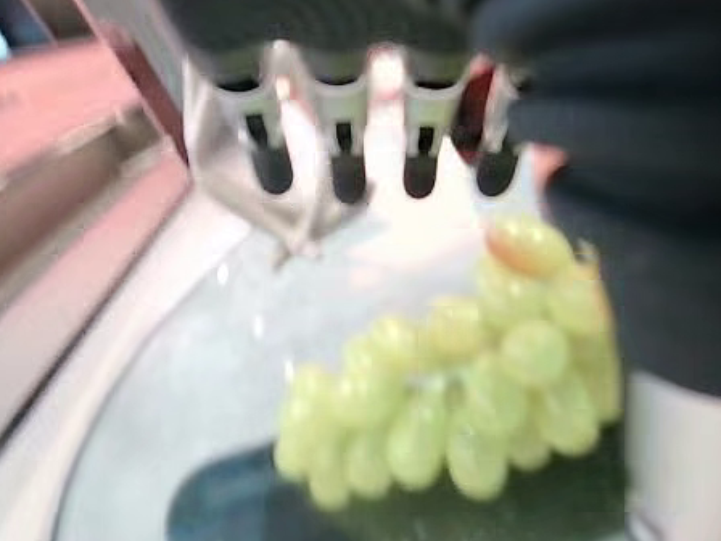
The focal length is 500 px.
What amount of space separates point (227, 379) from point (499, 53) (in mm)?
289

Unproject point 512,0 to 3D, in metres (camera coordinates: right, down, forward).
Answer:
(0.016, -0.029, 0.055)

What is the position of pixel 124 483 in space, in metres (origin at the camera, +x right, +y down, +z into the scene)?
(-0.132, 0.120, 0.282)

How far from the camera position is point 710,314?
0.159ft

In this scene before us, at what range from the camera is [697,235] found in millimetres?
47

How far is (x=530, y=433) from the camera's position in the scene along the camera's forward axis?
0.517 feet

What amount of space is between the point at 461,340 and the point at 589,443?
0.051 metres

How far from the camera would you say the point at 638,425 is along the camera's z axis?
0.062m

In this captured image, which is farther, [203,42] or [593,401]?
[593,401]

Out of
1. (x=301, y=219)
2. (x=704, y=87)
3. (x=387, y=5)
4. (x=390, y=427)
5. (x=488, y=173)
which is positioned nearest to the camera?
(x=704, y=87)

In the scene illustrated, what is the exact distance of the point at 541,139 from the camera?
6.2 cm

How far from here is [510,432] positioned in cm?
15.1

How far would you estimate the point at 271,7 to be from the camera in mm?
85

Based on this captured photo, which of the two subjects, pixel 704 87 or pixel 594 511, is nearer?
pixel 704 87

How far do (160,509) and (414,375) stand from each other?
0.166 m

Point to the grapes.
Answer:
(448, 392)

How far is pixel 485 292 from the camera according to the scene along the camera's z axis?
0.170 m

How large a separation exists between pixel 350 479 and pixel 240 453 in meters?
0.093
